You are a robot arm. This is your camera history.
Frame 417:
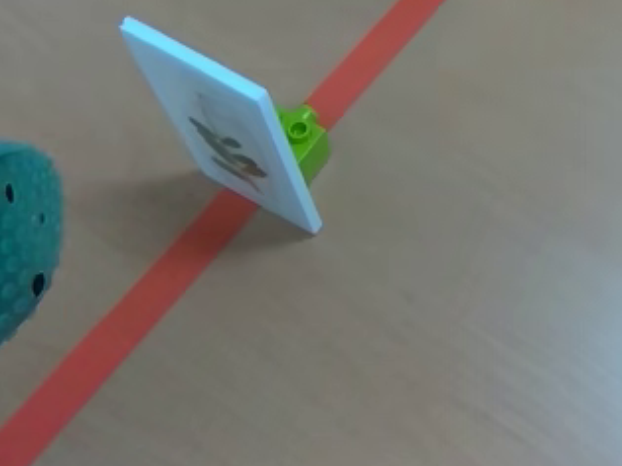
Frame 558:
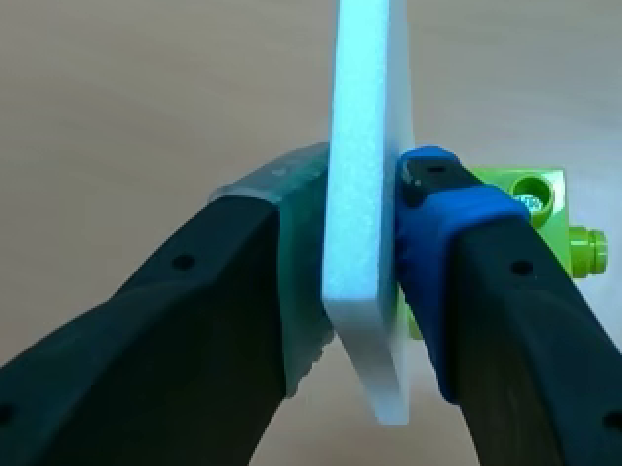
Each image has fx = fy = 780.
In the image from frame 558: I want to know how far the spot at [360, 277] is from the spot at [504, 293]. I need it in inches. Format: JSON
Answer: {"result_in": 0.6}
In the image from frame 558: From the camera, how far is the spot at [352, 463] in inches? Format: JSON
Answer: {"result_in": 9.0}
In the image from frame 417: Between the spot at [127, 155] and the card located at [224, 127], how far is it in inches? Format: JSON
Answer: {"result_in": 3.8}
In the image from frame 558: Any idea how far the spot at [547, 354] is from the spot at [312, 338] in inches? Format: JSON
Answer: {"result_in": 2.1}
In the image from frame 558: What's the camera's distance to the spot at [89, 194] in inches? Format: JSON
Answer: {"result_in": 10.8}
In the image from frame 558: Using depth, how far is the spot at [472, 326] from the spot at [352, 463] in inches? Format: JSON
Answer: {"result_in": 5.8}
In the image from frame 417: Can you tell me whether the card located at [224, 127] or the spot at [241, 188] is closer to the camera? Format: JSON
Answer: {"result": "card located at [224, 127]"}
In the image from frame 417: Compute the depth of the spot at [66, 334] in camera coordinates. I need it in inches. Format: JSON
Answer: {"result_in": 13.6}
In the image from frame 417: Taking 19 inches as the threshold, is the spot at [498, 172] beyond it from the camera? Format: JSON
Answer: {"result": false}
